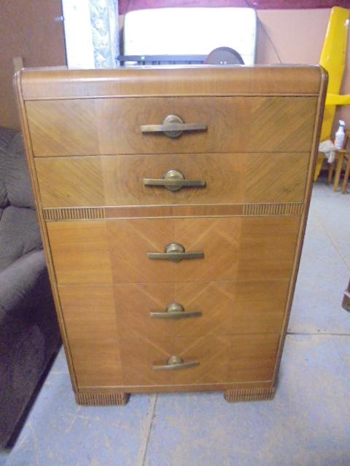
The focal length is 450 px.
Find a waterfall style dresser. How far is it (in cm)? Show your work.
Location: (173, 220)
Edge pixels: (173, 69), (173, 389)
Size in pixels = 389 - 69 = 320 px
True size ≈ 106.7 cm
Depth = focal length · true size / size in pixels = 450 · 106.7 / 320 = 150.0 cm
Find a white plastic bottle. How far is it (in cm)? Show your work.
Location: (340, 135)
Edge pixels: (338, 150), (341, 119)
Size in pixels = √((341 - 338)² + (150 - 119)²) = 31 px
True size ≈ 27.7 cm
Depth = focal length · true size / size in pixels = 450 · 27.7 / 31 = 402.1 cm
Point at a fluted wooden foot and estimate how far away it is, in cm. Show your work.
Location: (101, 399)
Edge pixels: (75, 399), (128, 399)
Size in pixels = 128 - 75 = 53 px
True size ≈ 21.8 cm
Depth = focal length · true size / size in pixels = 450 · 21.8 / 53 = 185.1 cm
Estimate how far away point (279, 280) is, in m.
1.63
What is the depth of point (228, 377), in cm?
182.9
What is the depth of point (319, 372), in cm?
203.3
